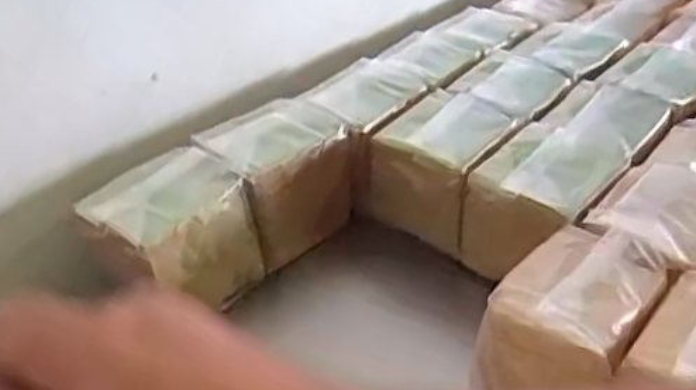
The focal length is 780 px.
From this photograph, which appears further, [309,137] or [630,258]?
[309,137]

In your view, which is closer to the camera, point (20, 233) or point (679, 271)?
point (679, 271)

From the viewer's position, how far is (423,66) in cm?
90.6

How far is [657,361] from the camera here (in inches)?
21.77

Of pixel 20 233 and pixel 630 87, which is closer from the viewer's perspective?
pixel 20 233

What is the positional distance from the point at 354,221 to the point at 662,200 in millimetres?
302

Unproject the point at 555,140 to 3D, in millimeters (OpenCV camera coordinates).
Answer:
(206, -54, 778)

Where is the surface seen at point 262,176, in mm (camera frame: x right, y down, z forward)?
(-81, -17, 746)

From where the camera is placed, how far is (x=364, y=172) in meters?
0.803

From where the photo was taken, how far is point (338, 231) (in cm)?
82.2

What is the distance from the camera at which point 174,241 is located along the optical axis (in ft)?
2.220

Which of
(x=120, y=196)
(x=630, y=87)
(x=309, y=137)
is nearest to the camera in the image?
(x=120, y=196)

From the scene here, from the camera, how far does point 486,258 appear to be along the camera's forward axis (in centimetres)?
76.7

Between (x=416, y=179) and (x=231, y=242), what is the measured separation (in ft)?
0.627

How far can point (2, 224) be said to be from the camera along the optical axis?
0.734 meters

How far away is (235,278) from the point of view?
752 millimetres

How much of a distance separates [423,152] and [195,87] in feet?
4.177

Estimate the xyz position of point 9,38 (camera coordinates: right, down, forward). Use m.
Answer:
(-0.290, -0.134, 0.672)

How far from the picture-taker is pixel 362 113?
2.769ft

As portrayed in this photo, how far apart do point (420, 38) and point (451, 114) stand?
0.203 meters

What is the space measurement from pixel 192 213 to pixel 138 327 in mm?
461

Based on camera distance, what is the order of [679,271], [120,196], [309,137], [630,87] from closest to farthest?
1. [679,271]
2. [120,196]
3. [309,137]
4. [630,87]

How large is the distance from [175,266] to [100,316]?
450 millimetres
